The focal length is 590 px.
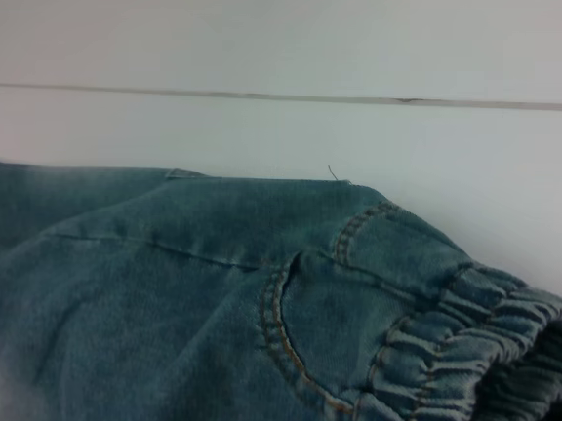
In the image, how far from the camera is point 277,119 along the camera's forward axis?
0.38m

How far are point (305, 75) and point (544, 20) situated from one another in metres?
0.15

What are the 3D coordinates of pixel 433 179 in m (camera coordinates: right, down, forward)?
(0.082, -0.017, 0.316)

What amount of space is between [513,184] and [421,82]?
9.2cm

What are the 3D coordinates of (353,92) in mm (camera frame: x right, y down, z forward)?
(46, -74, 371)

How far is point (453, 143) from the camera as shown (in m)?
0.32

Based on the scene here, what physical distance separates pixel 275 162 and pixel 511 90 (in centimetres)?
14.1

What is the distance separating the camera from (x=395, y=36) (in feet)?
1.26

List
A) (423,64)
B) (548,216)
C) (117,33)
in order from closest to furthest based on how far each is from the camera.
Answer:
(548,216) → (423,64) → (117,33)

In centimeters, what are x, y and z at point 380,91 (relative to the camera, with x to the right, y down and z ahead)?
(6.1, -7.4, 36.3)

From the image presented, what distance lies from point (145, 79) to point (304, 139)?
0.519 feet

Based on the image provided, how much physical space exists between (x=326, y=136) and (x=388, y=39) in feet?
0.27

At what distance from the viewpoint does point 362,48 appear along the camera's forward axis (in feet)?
1.28

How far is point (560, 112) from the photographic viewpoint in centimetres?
31.1

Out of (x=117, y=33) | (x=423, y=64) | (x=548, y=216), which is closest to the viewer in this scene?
(x=548, y=216)

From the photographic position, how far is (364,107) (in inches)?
14.24

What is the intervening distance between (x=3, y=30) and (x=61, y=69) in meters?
0.12

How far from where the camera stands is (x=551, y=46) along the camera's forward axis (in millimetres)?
336

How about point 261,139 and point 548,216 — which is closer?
point 548,216

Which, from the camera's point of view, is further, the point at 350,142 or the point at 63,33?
the point at 63,33

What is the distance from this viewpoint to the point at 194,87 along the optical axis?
0.43m

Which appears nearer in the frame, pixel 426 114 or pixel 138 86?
pixel 426 114

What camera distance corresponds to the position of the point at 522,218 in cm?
28.6
